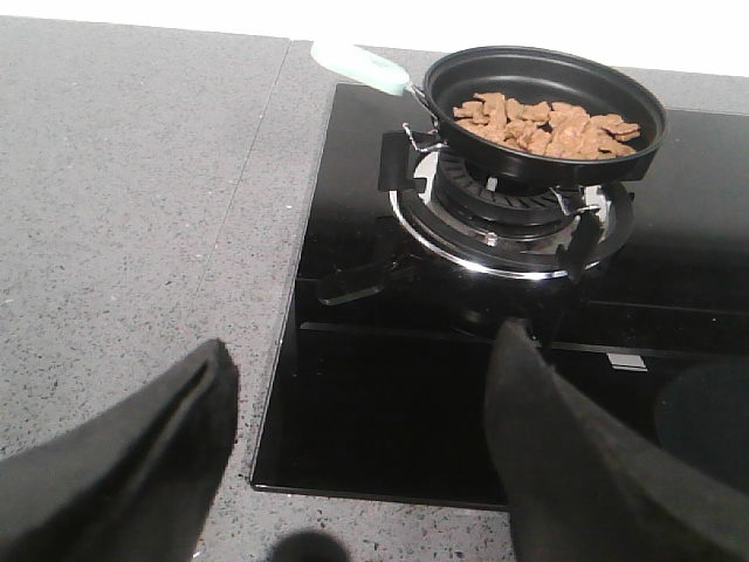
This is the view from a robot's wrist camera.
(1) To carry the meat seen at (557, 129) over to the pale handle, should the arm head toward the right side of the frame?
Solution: No
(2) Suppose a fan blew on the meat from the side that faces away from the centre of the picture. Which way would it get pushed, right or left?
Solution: Left
